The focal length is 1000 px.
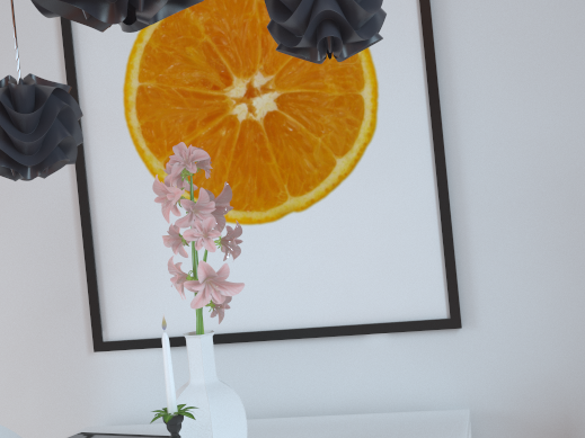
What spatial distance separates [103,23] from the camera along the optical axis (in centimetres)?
145

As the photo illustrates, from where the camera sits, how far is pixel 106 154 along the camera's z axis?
7.14ft

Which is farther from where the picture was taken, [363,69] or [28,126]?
[363,69]

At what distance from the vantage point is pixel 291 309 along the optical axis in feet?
6.92

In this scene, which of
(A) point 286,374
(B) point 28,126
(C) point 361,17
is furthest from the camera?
(A) point 286,374

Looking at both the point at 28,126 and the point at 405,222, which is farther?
the point at 405,222

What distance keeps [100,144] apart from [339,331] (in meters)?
0.66

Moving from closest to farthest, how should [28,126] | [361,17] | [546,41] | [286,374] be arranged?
[361,17] < [28,126] < [546,41] < [286,374]

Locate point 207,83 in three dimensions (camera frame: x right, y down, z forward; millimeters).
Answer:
(-180, -288, 2121)

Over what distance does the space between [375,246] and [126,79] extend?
65cm

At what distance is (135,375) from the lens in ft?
7.21

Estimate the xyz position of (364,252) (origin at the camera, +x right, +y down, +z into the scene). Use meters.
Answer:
(0.15, 0.07, 2.07)

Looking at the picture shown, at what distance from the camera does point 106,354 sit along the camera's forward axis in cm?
221

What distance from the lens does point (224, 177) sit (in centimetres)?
212

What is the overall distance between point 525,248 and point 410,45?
471mm

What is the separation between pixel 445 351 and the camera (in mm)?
2059

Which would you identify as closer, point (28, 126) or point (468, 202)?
point (28, 126)

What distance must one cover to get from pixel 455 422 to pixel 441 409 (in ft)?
0.48

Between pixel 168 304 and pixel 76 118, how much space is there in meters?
0.76

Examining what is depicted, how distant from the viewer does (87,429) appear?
85.4 inches

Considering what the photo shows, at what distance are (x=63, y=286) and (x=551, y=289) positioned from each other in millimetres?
1050

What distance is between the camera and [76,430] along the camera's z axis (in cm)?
223

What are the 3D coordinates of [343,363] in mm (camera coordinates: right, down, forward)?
(106, 302, 2103)
